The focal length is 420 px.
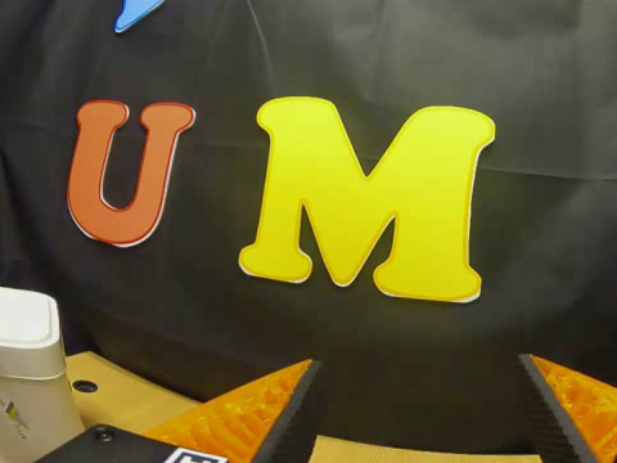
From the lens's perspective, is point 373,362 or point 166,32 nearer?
point 373,362

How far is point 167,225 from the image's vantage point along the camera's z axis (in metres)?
0.66

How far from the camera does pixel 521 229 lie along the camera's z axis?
1.569 feet

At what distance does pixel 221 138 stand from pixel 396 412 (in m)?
0.55

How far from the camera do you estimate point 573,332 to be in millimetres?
465

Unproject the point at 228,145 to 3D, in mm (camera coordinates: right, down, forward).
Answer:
(-130, -145, 620)

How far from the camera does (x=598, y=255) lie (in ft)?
1.45

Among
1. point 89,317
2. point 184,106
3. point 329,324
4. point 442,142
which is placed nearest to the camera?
point 442,142

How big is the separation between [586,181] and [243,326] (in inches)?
21.83

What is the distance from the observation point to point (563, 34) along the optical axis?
0.46 m

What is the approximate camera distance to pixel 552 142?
46.2 centimetres

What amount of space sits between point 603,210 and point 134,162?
0.75m

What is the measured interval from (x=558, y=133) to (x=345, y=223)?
0.33 metres

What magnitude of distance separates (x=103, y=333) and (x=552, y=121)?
2.948 ft

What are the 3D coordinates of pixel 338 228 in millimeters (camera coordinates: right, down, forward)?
(41, -5, 558)

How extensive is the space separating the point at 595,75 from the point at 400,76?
0.970 ft

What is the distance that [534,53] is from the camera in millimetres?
472

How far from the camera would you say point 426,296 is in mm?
522

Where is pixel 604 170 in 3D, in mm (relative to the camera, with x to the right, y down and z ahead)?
(391, -85, 435)

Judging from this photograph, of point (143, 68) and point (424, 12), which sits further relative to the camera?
point (143, 68)

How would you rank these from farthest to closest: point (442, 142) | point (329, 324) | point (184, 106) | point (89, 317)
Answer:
point (89, 317) > point (184, 106) > point (329, 324) > point (442, 142)

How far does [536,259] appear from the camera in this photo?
0.47 m
